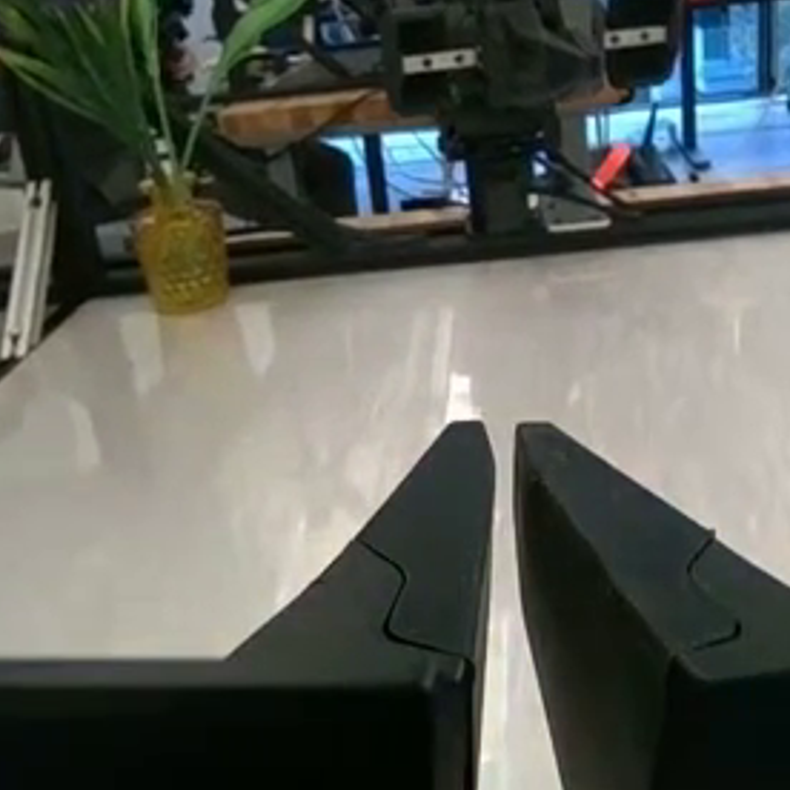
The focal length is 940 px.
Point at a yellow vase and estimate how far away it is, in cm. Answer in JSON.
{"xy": [178, 253], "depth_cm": 71.3}
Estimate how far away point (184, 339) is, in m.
0.679
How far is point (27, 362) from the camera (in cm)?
67.7
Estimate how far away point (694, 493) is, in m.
0.415
